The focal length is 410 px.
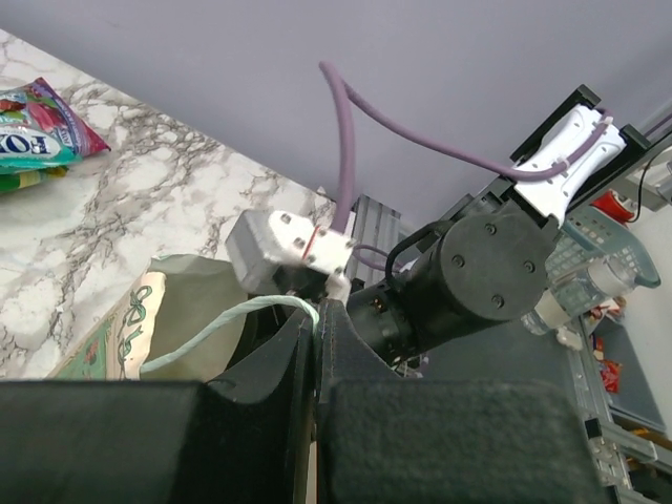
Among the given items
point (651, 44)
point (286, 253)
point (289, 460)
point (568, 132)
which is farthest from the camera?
point (651, 44)

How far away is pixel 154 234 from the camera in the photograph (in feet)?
1.78

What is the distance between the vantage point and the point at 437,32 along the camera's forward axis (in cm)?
56.6

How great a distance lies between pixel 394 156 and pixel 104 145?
451 millimetres

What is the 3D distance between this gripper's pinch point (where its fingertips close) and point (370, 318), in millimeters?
116

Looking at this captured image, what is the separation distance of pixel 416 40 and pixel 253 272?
1.700ft

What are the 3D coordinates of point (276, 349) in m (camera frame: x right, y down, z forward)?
(-0.015, 0.021, 0.096)

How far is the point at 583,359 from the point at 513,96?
0.56 metres

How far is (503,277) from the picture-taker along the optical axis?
8.11 inches

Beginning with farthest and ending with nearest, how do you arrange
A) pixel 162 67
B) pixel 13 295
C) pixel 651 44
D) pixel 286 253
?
pixel 162 67, pixel 651 44, pixel 13 295, pixel 286 253

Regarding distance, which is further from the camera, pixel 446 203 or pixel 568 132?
pixel 446 203

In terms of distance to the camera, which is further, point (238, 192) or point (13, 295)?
point (238, 192)

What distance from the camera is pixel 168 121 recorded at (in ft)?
2.21

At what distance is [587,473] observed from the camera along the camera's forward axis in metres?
0.03

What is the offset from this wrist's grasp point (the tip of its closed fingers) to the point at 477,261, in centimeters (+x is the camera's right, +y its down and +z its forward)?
(7.7, -1.6, 5.9)

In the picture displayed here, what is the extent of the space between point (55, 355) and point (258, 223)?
0.35 meters

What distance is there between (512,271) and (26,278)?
0.48m

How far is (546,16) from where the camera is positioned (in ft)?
1.75

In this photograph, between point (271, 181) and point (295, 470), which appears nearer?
point (295, 470)

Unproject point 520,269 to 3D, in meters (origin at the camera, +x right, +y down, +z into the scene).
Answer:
(0.092, 0.006, 0.209)

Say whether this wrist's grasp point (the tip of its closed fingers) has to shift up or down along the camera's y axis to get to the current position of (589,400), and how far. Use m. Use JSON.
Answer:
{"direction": "down", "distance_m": 0.253}

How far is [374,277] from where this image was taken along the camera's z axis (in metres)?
0.69

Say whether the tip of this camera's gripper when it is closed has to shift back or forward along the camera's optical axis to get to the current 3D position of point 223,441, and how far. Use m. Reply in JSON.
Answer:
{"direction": "back", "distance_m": 0.111}

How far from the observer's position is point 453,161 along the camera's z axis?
711mm

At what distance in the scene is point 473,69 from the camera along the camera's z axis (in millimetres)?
593

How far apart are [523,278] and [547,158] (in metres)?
0.18

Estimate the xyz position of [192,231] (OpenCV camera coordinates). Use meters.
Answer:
(-0.206, -0.036, 0.574)
